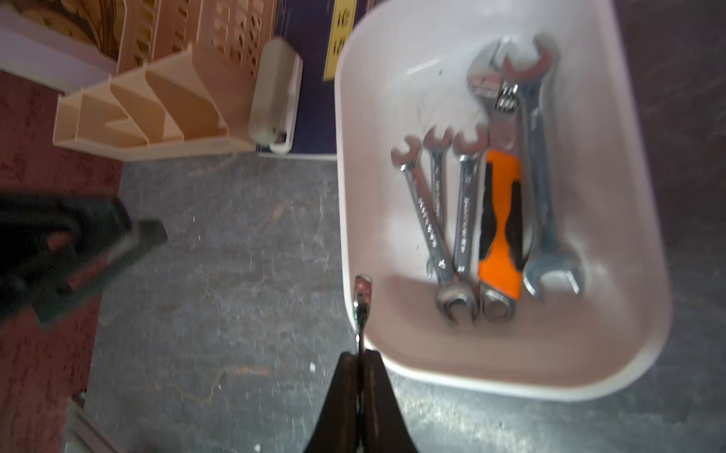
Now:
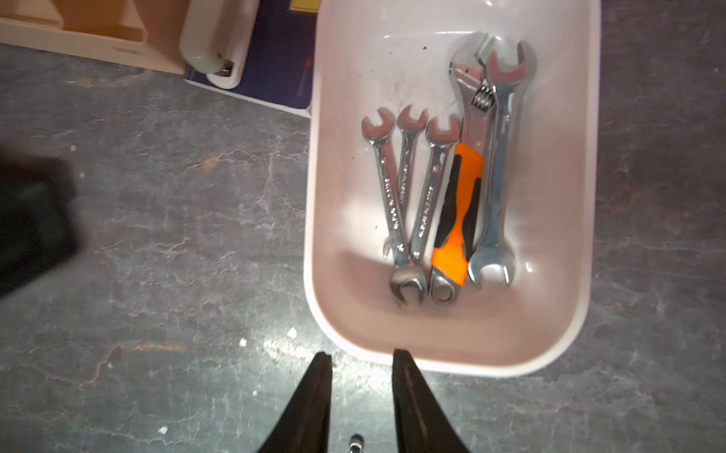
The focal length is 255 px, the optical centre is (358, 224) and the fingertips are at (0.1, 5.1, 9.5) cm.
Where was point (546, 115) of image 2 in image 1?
[578, 100]
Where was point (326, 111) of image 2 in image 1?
[354, 149]
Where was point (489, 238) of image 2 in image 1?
[543, 243]
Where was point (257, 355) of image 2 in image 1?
[325, 379]
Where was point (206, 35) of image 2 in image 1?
[264, 117]
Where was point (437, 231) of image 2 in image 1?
[480, 243]
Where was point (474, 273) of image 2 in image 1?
[532, 283]
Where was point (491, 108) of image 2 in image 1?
[517, 107]
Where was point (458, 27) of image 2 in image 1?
[469, 44]
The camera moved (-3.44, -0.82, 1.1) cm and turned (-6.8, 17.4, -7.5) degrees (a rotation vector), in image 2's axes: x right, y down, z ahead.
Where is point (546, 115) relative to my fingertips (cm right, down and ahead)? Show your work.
In image 1: (578, 100)
Lens distortion: small
Corrected for the turn = (578, 100) rotated by (6.8, -17.4, 7.5) degrees = (489, 110)
Parallax in x = 489 - 546 = -57 px
Pixels from centre = 489 - 358 = 131 px
Depth = (focal length * move right - pixels from centre * move ahead) / parallax = (255 * (-3.44) - 131 * 1.1) / (-57) = (-877.2 - 144.1) / (-57) = -1021.3 / (-57) = 17.9 cm
Right of the camera ≈ 13.3 cm
Down from the camera ≈ -7.1 cm
Offset = (right, down, depth) - fingertips = (13.3, -7.1, 17.9) - (0.1, 5.1, 9.5) = (13.2, -12.2, 8.4) cm
Between the fingers? no
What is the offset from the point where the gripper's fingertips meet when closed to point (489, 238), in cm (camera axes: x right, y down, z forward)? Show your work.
In image 1: (543, 243)
Lens distortion: small
Corrected for the turn = (543, 243) rotated by (6.8, -17.4, 7.5) degrees = (442, 228)
Parallax in x = 442 - 489 = -47 px
Pixels from centre = 442 - 358 = 84 px
Depth = (focal length * move right - pixels from centre * move ahead) / parallax = (255 * (-3.44) - 84 * 1.1) / (-47) = (-877.2 - 92.4) / (-47) = -969.6 / (-47) = 20.6 cm
Right of the camera = (x - centre x) * depth / focal length = (489 - 358) * 20.6 / 255 = 10.6 cm
Down from the camera = (y - centre y) * depth / focal length = (238 - 224) * 20.6 / 255 = 1.1 cm
Offset = (right, down, depth) - fingertips = (10.6, 1.1, 20.6) - (0.1, 5.1, 9.5) = (10.5, -4.0, 11.1) cm
Between the fingers? no
